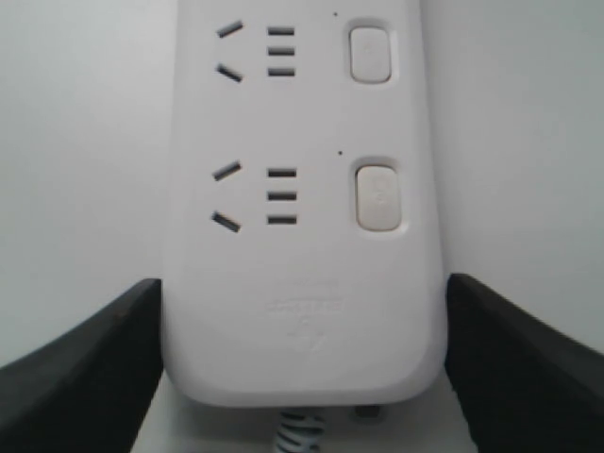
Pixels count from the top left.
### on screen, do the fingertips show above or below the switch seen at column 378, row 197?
Below.

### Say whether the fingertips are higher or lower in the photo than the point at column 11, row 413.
Higher.

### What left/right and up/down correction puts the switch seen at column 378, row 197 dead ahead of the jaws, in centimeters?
Right by 1.8 cm, up by 3.4 cm.

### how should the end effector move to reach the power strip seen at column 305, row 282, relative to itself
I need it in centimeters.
Left by 0.1 cm, up by 1.7 cm, back by 0.7 cm.

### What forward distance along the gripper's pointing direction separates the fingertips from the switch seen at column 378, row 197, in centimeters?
Approx. 0.6 cm.

